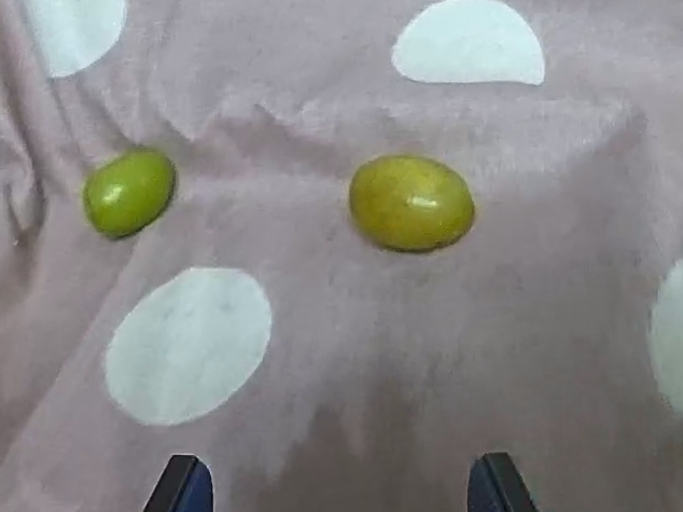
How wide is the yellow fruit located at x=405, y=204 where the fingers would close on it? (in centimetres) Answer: 4.5 cm
